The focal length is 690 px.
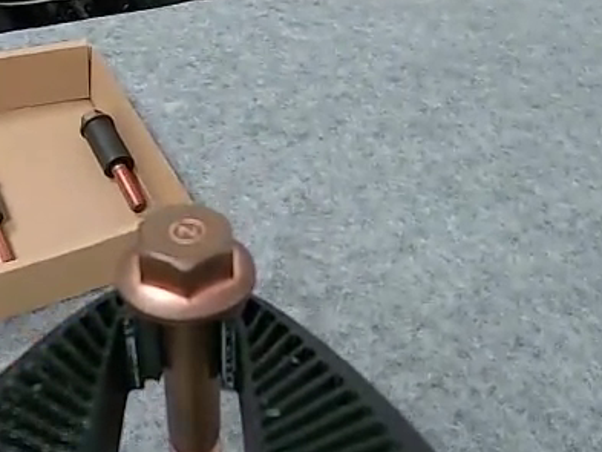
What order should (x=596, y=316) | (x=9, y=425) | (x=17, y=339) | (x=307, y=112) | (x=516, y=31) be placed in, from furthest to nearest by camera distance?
1. (x=516, y=31)
2. (x=307, y=112)
3. (x=596, y=316)
4. (x=17, y=339)
5. (x=9, y=425)

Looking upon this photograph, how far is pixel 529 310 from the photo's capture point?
40.3cm

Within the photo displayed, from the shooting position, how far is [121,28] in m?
0.533

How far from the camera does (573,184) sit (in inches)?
18.96

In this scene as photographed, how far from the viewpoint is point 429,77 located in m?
0.545

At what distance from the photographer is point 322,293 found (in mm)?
391

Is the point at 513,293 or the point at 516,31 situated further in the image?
the point at 516,31

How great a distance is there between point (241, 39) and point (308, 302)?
0.255 metres

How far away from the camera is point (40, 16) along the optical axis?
1539 millimetres

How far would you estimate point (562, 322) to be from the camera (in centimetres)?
40.0

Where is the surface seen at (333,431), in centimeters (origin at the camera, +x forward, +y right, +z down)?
(9.6, 0.4, 2.7)

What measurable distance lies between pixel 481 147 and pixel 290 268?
17.8 cm

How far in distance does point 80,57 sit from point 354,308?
239 mm

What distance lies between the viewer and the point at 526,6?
637 mm

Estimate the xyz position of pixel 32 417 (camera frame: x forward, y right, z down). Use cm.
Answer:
(9.2, -3.6, 2.6)

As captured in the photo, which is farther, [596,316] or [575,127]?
[575,127]

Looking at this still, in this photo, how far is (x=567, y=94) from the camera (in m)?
0.551

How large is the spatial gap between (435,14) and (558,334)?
0.320 meters

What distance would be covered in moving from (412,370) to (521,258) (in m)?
0.111

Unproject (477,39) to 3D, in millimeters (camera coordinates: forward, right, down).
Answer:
(590, 144, -154)

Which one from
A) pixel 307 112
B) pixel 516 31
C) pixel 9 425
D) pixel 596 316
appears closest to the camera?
pixel 9 425

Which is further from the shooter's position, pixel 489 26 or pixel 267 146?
pixel 489 26

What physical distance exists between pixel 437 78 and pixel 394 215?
6.12 inches
